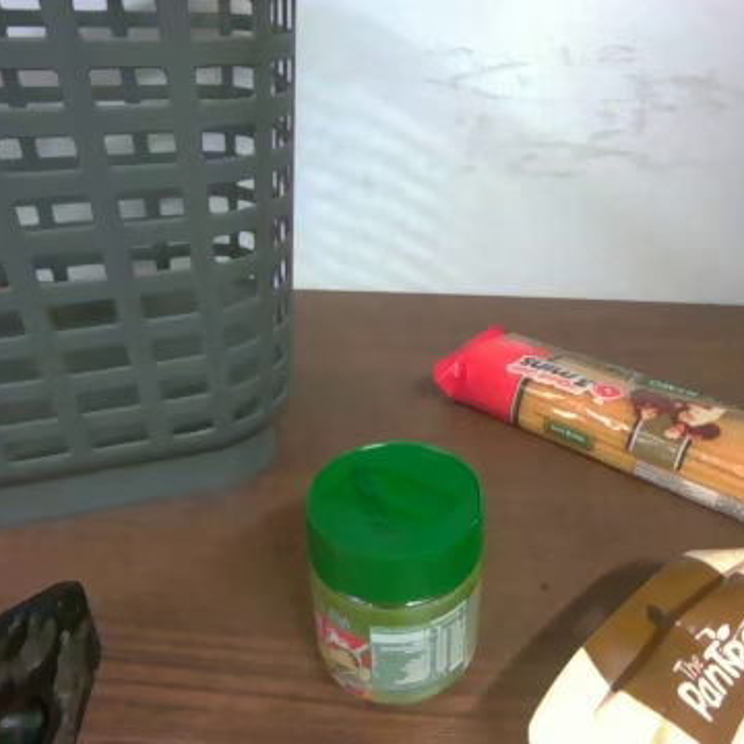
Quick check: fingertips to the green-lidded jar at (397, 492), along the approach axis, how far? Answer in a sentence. Only counting the approach direction, the green-lidded jar is forward of the fingertip plane by 13.6 centimetres.
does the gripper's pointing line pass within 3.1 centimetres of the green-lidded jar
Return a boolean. false
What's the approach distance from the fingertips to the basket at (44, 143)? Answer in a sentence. Projected onto the approach axis, the distance from the fingertips to the basket comes to 19.3 centimetres.
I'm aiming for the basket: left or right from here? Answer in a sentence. To line up with the basket, the gripper must shift left.
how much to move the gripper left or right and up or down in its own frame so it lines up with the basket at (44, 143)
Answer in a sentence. To center the basket at (44, 143) on the tool axis, the gripper moves 15.5 centimetres left and 4.4 centimetres up.
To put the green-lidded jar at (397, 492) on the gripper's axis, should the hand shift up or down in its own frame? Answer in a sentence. For pointing at the green-lidded jar at (397, 492), the required vertical shift in the tool frame is down.
